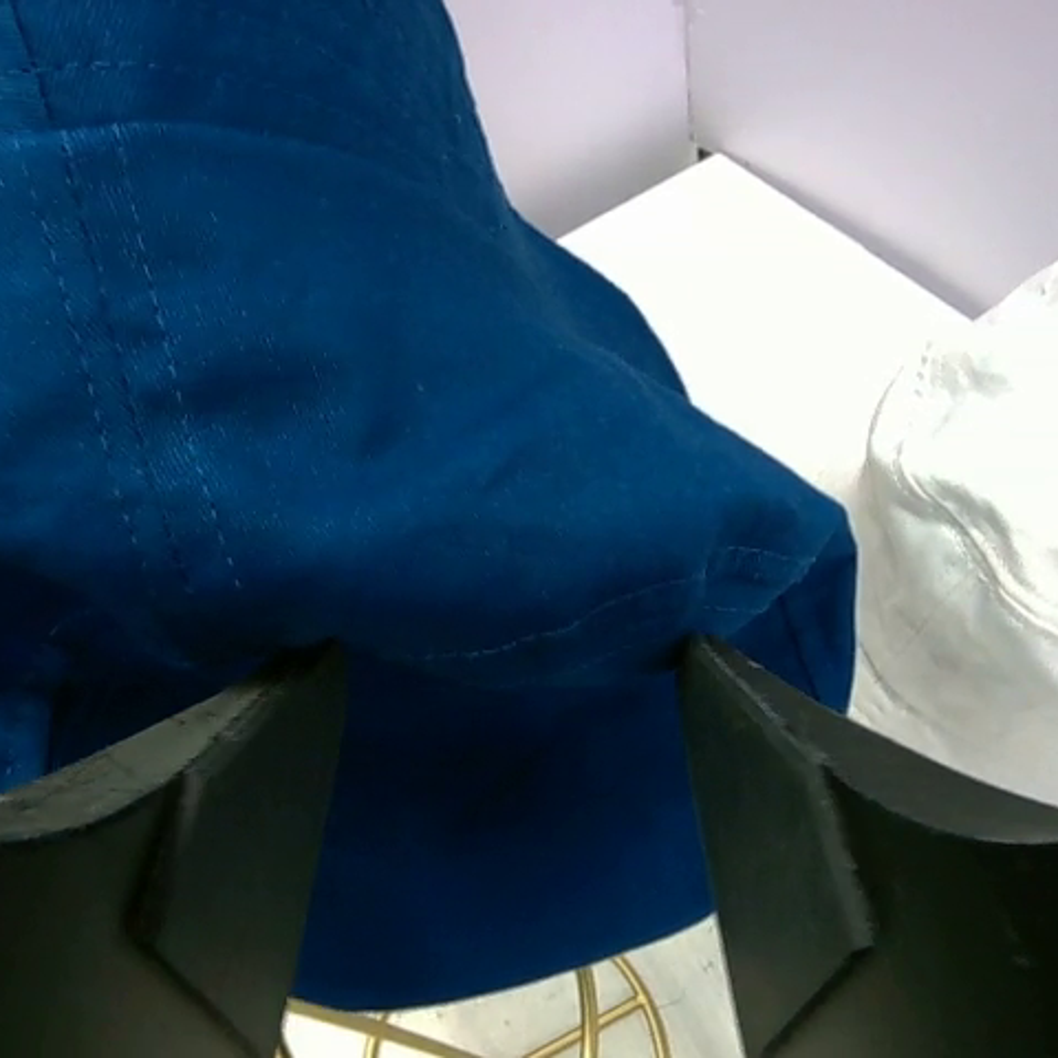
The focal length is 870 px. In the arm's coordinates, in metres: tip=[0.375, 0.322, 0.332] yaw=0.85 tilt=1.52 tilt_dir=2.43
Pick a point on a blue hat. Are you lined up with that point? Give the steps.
Blue hat: pixel (247, 384)
Where the gripper would land if lowered vertically: (494, 635)
Error right in the image ~ -0.015 m
Error up in the image ~ 0.002 m
Image right, in the arm's axes = (cos(yaw), sin(yaw)) = (cos(0.85), sin(0.85)) = (0.660, 0.751)
Image up, in the arm's axes = (-sin(yaw), cos(yaw)) = (-0.751, 0.660)
Move = error right * image right + error up * image up = -0.015 * (0.660, 0.751) + 0.002 * (-0.751, 0.660) = (-0.011, -0.010) m
Goal = tip + move = (0.375, 0.322) + (-0.011, -0.010) = (0.364, 0.312) m
Length of the move = sqrt((-0.011)**2 + (-0.010)**2) = 0.015 m
Lined up (within 0.02 m)? 0.015 < 0.02, so yes
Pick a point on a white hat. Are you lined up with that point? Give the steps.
White hat: pixel (1037, 497)
Where the gripper would land if lowered vertically: (494, 635)
Error right in the image ~ 0.137 m
Error up in the image ~ 0.082 m
Image right, in the arm's axes = (cos(yaw), sin(yaw)) = (cos(0.85), sin(0.85)) = (0.660, 0.751)
Image up, in the arm's axes = (-sin(yaw), cos(yaw)) = (-0.751, 0.660)
Move = error right * image right + error up * image up = 0.137 * (0.660, 0.751) + 0.082 * (-0.751, 0.660) = (0.029, 0.157) m
Goal = tip + move = (0.375, 0.322) + (0.029, 0.157) = (0.404, 0.479) m
Length of the move = sqrt(0.029**2 + 0.157**2) = 0.160 m
Lined up (within 0.02 m)? 0.160 >= 0.02, so no
